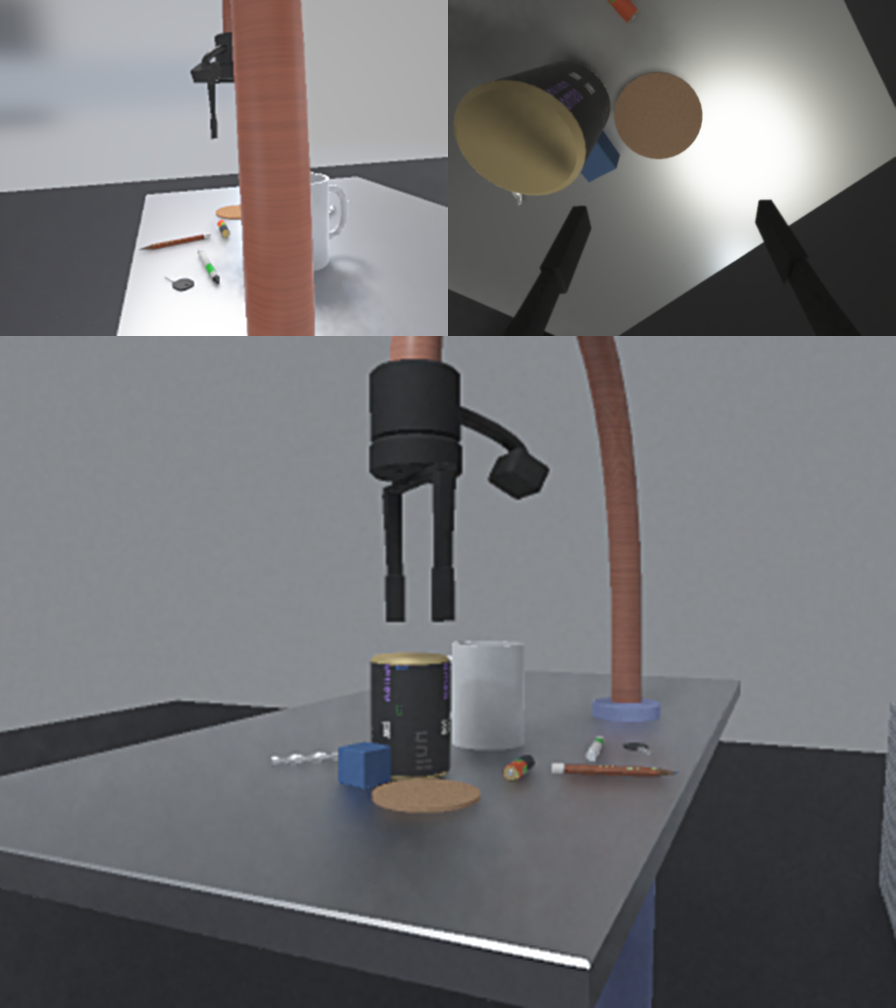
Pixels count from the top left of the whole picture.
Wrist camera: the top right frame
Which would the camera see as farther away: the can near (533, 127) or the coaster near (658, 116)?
The coaster.

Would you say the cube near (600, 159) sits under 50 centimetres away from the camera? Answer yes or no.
Yes.

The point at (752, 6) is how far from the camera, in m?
0.218 metres.

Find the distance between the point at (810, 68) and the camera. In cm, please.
24.5 centimetres.

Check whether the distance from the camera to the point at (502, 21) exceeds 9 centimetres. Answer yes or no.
Yes.

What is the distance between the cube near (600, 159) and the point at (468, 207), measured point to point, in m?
0.186 metres.

